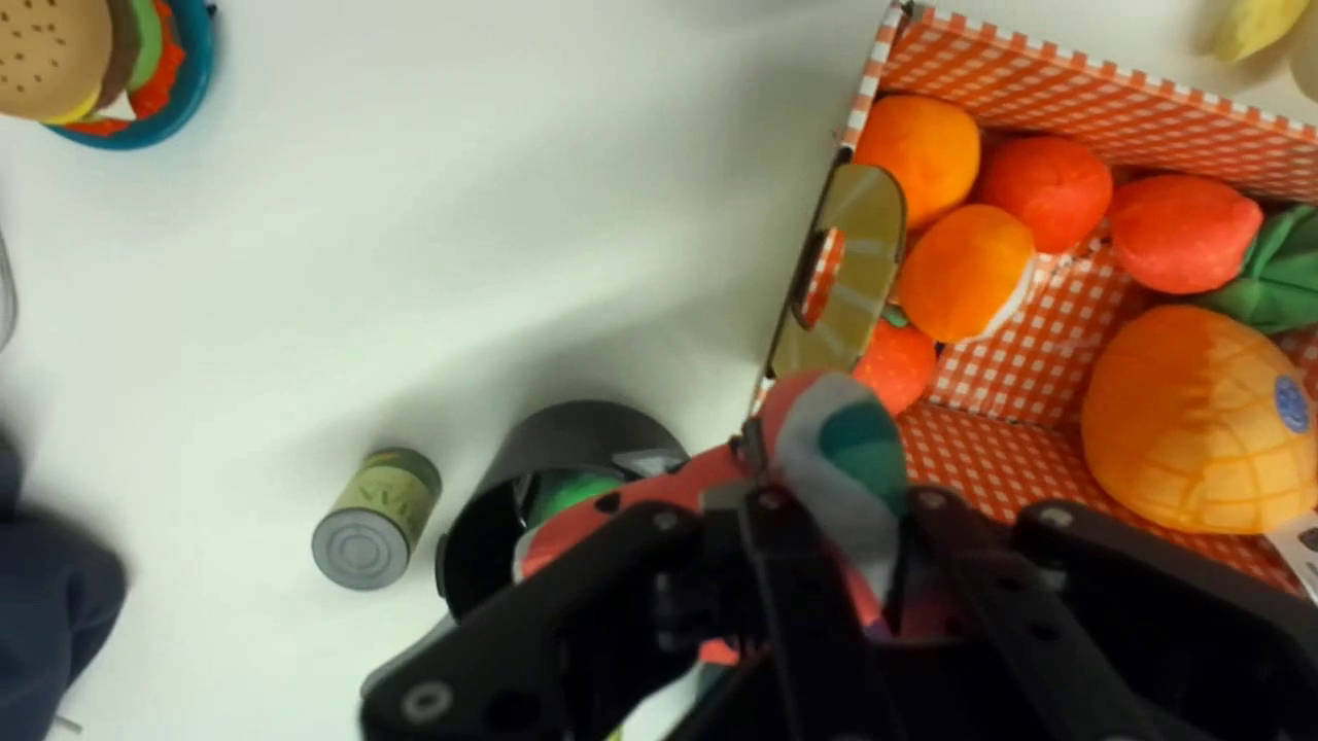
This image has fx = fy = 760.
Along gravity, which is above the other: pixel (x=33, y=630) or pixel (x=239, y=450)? The one that's higher is pixel (x=33, y=630).
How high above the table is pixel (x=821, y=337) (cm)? Measured up from the table, pixel (x=821, y=337) is at 12 centimetres.
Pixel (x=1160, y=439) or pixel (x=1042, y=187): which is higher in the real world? Of pixel (x=1160, y=439) and pixel (x=1042, y=187), pixel (x=1160, y=439) is higher.
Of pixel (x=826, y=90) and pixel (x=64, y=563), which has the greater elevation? Of pixel (x=826, y=90) and pixel (x=64, y=563), pixel (x=64, y=563) is higher.
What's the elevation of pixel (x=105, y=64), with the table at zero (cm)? Relative to the table, the height of pixel (x=105, y=64) is 5 centimetres.
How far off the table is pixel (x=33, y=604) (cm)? Measured up from the table, pixel (x=33, y=604) is at 5 centimetres.
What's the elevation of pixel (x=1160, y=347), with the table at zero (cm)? Pixel (x=1160, y=347) is 6 centimetres above the table.
